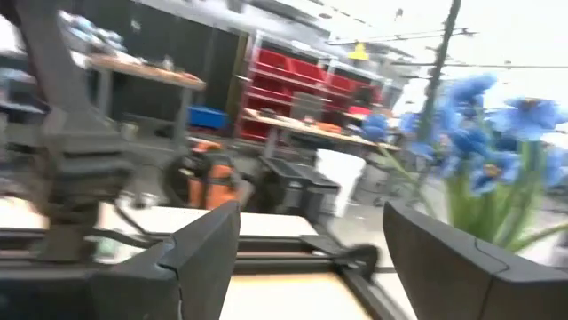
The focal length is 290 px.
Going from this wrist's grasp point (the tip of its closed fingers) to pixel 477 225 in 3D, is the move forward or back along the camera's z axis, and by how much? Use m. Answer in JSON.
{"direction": "forward", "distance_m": 0.092}

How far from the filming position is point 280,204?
205.2cm

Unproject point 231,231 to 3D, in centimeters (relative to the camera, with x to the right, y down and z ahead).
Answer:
(-1.7, 2.2, 9.1)

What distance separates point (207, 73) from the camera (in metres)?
4.047

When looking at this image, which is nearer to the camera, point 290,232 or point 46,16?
point 46,16

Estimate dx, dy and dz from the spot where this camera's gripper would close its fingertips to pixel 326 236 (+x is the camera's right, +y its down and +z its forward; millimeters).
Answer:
(62, 116, 399)

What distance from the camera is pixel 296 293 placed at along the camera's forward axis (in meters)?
0.385

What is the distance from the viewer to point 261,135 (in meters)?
3.929

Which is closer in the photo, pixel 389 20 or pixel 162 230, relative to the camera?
pixel 162 230

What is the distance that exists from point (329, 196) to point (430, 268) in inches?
86.12

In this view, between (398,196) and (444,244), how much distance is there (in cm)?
418.1

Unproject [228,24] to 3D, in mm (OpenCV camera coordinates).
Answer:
(-825, -1977, 4118)

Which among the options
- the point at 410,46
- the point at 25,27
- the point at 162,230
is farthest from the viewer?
the point at 410,46

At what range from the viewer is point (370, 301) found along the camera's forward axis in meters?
0.386

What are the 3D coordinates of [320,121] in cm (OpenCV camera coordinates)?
(47.6, -53.9, 387.1)

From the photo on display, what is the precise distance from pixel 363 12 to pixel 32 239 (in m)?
5.080

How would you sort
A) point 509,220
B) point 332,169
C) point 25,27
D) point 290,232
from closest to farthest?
1. point 509,220
2. point 25,27
3. point 290,232
4. point 332,169

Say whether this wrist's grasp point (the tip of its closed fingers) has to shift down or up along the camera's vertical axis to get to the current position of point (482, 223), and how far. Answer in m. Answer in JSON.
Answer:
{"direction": "down", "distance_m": 0.025}

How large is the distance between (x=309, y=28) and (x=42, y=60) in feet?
15.369

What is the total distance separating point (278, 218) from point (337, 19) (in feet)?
15.333

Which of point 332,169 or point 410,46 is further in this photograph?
point 410,46

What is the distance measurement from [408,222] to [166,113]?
3.432 meters

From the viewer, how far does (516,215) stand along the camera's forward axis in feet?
0.631

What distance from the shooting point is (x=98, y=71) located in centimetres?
207.0

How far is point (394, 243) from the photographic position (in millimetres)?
94

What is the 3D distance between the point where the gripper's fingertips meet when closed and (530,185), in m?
0.176

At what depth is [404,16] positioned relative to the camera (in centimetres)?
447.5
